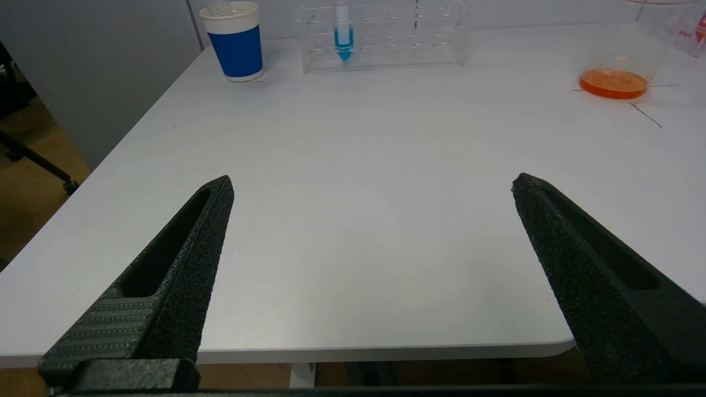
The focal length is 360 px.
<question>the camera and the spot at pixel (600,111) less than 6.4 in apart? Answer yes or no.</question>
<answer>No.</answer>
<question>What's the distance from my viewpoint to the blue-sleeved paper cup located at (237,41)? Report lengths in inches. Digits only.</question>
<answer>18.8</answer>
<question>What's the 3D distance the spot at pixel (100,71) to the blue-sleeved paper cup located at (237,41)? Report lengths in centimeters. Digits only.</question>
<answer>53.5</answer>
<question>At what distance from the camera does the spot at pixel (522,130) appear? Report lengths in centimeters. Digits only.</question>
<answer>38.3</answer>
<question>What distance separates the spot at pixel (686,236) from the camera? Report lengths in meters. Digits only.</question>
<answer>0.265</answer>
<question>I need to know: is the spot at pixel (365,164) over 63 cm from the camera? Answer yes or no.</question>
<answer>No.</answer>
